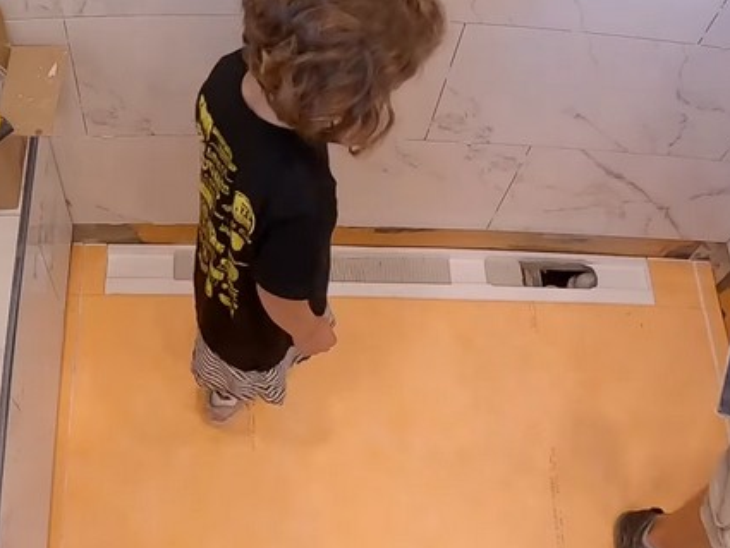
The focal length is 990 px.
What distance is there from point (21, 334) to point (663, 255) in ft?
4.57

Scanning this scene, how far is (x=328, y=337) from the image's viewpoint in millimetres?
1381

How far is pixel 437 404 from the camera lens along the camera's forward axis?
201 centimetres

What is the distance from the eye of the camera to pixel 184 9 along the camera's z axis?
1521 millimetres

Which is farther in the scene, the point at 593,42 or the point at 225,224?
the point at 593,42

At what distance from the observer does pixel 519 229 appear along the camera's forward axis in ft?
7.04

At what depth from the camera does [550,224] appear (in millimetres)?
2138

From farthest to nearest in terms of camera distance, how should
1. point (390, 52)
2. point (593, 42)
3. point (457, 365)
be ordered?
point (457, 365)
point (593, 42)
point (390, 52)

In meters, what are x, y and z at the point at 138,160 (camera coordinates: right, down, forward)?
(-0.42, -0.21, 1.83)

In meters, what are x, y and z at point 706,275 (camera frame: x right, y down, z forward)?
(0.70, 0.01, 2.26)

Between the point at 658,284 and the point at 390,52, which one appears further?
the point at 658,284

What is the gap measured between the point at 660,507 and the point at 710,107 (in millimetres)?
747

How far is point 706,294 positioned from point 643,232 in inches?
7.6

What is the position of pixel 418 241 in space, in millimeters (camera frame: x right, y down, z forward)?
(103, -65, 2145)

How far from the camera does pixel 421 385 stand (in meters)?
2.02

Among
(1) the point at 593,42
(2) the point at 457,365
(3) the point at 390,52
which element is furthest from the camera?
(2) the point at 457,365

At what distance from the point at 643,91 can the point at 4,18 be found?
3.48ft

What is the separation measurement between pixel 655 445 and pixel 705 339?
27 cm

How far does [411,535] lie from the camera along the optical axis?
189 cm

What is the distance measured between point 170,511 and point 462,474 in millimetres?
570

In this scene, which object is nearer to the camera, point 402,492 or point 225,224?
point 225,224

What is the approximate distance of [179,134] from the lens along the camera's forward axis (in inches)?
69.8

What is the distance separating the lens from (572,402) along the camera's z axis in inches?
81.9
